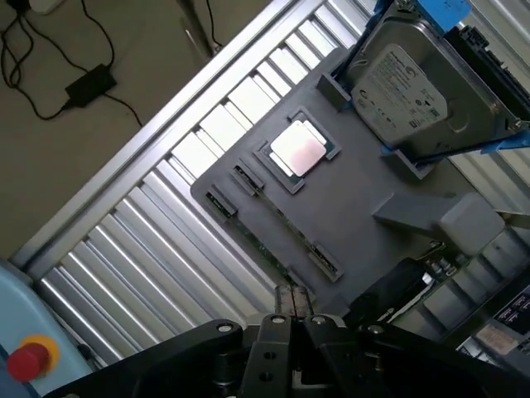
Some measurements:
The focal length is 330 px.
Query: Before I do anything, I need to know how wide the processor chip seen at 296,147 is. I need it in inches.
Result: 1.6 inches
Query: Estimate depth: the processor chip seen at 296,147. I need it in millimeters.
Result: 305 millimeters
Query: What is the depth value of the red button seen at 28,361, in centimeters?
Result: 27.5 centimeters
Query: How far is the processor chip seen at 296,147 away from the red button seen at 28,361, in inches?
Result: 11.8 inches
